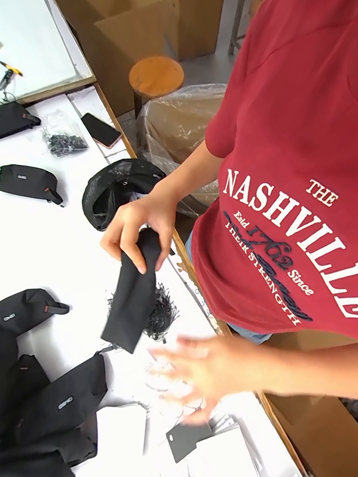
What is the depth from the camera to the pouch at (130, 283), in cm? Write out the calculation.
Opposite edges: (151, 228), (120, 348)
Actual size across the view ≈ 16.7 cm
Size in the image = sqrt((151 - 120)^2 + (348 - 228)^2) = 124 px
Focal length ≈ 200 px
Distance = focal length * actual size / size in the image = 200 * 16.7 / 124 = 26.9 cm
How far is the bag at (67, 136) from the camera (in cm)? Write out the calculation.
Opposite edges: (50, 114), (71, 154)
Actual size across the view ≈ 14.9 cm
Size in the image = sqrt((71 - 50)^2 + (154 - 114)^2) = 45 px
Distance = focal length * actual size / size in the image = 200 * 14.9 / 45 = 66.2 cm
